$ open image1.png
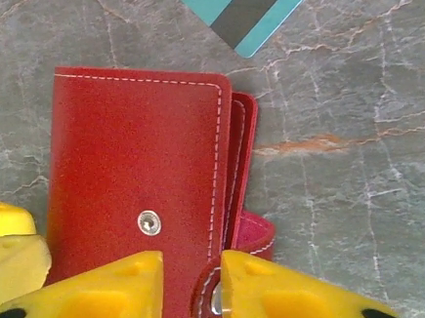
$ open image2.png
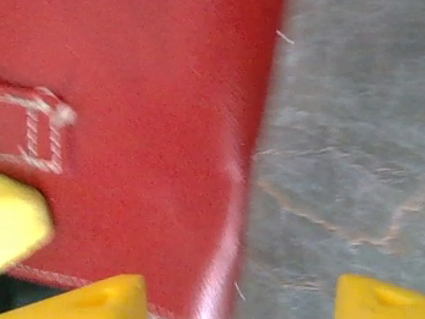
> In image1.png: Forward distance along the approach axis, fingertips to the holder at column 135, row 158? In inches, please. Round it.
2
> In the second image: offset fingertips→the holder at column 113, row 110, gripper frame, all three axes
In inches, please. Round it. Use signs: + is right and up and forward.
-1, +1, +1
